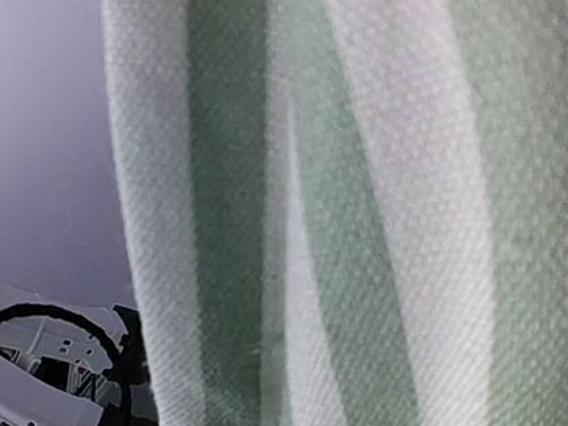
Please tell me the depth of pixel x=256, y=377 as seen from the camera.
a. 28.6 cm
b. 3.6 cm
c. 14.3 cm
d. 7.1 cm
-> d
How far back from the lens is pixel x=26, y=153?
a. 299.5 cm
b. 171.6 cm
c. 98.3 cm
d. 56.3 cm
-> d
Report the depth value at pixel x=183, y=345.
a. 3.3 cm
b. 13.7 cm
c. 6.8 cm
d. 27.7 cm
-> c
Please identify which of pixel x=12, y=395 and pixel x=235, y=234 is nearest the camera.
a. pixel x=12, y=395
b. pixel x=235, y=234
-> b
